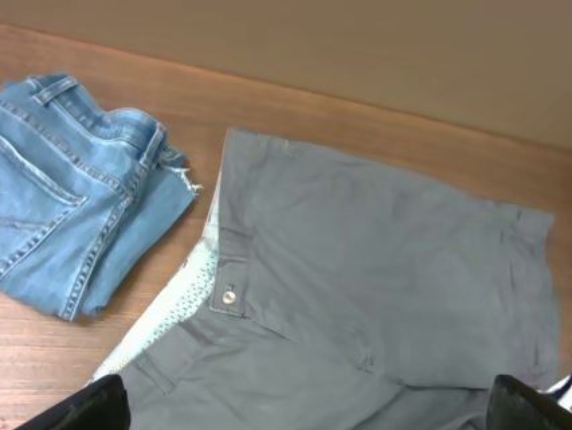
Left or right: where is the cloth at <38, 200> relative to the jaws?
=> left
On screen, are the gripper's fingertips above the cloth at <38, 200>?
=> no
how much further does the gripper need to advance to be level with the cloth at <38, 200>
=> 33.6 cm
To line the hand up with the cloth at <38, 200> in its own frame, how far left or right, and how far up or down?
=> 27.5 cm left, then 8.1 cm down
